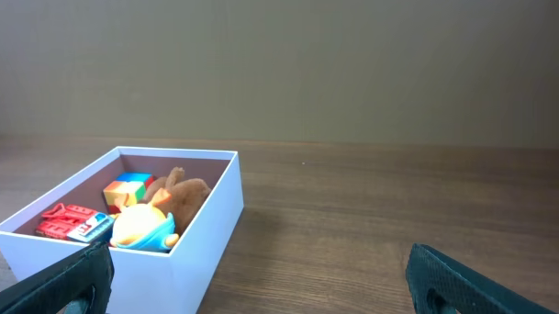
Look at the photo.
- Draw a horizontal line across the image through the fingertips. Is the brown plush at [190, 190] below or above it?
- Above
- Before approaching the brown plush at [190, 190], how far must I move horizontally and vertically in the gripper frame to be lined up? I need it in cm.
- Left by 8.0 cm; down by 10.6 cm
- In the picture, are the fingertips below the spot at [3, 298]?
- No
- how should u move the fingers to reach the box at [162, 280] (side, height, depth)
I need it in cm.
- Left by 8.3 cm; down by 13.0 cm; forward by 10.4 cm
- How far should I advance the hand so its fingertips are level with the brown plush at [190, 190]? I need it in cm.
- 20.3 cm
